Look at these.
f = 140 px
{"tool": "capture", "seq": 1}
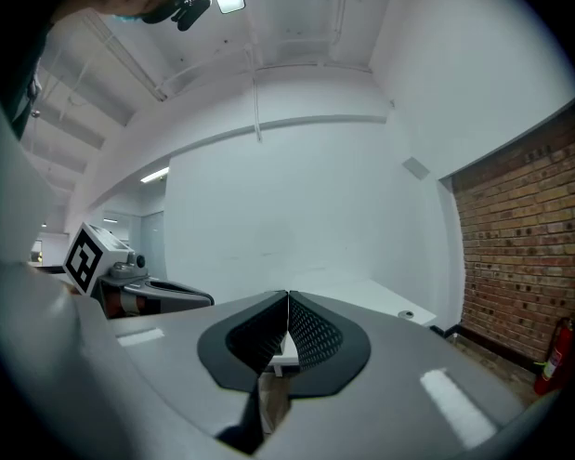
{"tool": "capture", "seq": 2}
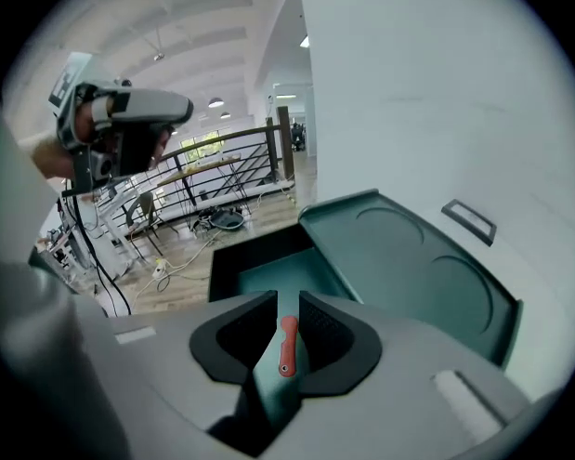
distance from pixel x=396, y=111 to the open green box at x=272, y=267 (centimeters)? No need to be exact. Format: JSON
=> {"estimate_cm": 64}
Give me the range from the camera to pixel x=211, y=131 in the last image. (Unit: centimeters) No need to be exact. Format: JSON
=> {"estimate_cm": 307}
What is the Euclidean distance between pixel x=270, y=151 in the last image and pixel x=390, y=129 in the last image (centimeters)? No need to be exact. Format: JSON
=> {"estimate_cm": 209}
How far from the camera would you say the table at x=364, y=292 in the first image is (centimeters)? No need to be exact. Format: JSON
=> {"estimate_cm": 73}
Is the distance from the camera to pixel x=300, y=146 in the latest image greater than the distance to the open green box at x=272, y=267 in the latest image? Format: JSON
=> {"estimate": true}
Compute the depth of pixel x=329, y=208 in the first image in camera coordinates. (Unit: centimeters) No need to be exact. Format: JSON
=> {"estimate_cm": 98}
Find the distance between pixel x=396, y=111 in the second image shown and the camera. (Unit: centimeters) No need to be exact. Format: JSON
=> {"estimate_cm": 32}
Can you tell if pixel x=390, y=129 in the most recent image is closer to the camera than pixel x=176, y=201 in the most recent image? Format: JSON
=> {"estimate": true}
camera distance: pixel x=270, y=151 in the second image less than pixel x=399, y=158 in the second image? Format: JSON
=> {"estimate": false}
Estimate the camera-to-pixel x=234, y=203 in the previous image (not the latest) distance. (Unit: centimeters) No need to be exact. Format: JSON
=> {"estimate_cm": 105}
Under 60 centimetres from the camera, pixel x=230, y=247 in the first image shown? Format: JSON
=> {"estimate": false}
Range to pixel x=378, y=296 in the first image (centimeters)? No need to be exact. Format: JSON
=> {"estimate_cm": 63}
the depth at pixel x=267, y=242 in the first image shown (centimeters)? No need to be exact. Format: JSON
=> {"estimate_cm": 100}
